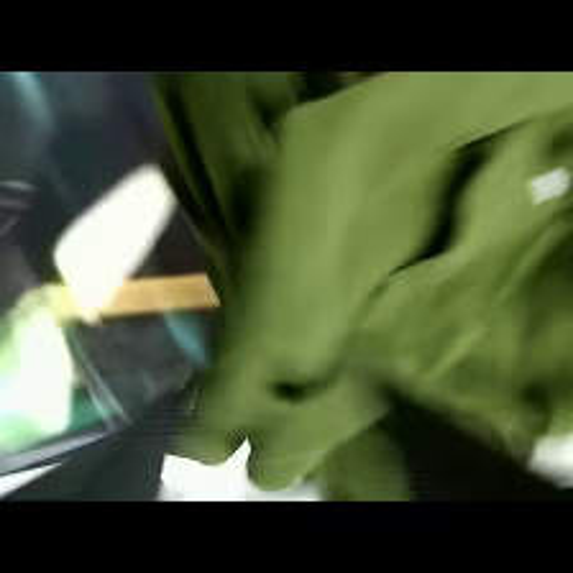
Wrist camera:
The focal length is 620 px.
(1) Please give distance of the spot at (42, 90) from the spot at (80, 157).
[1] 7.6cm [2] 1.6cm [3] 3.5cm
Solution: [3] 3.5cm
(2) Please give distance of the spot at (98, 277) from the spot at (44, 190).
[1] 26.0cm [2] 5.1cm [3] 8.8cm [4] 15.1cm
Solution: [2] 5.1cm
(3) Please give distance of the spot at (93, 126) from the spot at (26, 384).
[1] 35.2cm [2] 13.6cm [3] 21.9cm [4] 8.5cm
Solution: [2] 13.6cm
(4) Guess how far the spot at (44, 190) is from the lens.
[1] 6.3cm [2] 30.2cm [3] 13.8cm [4] 66.1cm
Solution: [2] 30.2cm
(5) What's the camera's distance to the spot at (26, 384)?
[1] 31.7cm [2] 11.2cm [3] 18.8cm
Solution: [1] 31.7cm
